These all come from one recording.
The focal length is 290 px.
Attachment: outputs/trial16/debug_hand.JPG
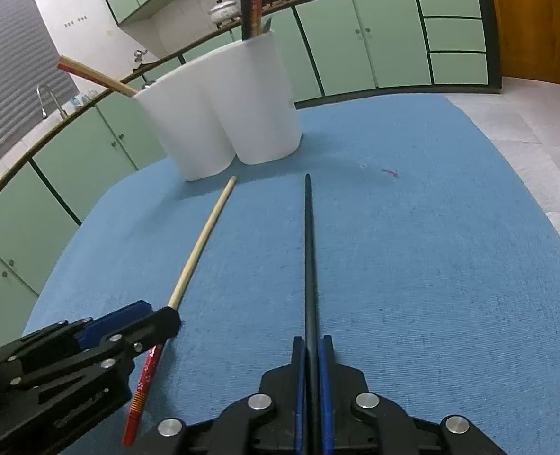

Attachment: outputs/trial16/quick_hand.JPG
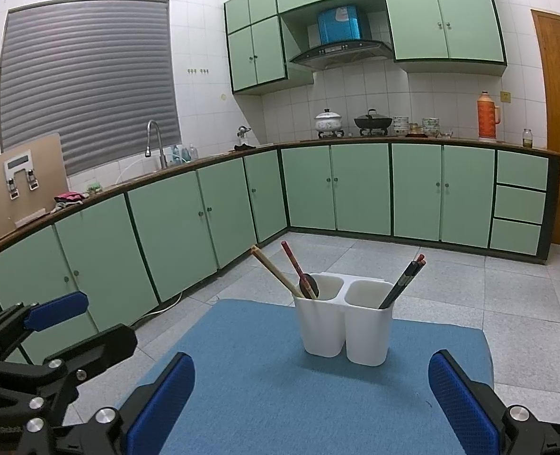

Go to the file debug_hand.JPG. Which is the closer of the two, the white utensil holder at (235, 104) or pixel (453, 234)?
pixel (453, 234)
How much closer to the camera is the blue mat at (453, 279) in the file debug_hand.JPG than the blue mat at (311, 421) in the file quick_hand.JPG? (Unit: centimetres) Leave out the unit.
20.2
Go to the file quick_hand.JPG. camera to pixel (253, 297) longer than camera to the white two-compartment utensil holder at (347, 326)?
Yep.
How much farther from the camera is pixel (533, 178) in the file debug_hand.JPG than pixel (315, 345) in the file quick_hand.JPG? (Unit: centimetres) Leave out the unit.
32.8
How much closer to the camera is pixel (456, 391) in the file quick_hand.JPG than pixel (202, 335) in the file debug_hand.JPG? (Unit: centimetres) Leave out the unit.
8.2
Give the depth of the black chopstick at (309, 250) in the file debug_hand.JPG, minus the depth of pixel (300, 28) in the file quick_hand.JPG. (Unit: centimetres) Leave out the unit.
-213.3
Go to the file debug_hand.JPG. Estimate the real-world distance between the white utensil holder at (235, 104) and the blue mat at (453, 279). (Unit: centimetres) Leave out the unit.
22.3
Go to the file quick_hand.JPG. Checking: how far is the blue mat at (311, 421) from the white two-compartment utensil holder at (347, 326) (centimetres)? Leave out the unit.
14.9
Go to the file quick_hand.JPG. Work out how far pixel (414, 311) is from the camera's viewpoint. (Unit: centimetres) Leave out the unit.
126.7
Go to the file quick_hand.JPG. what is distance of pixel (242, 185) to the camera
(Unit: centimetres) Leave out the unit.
210.3
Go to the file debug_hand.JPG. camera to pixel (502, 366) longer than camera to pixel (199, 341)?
Nope.
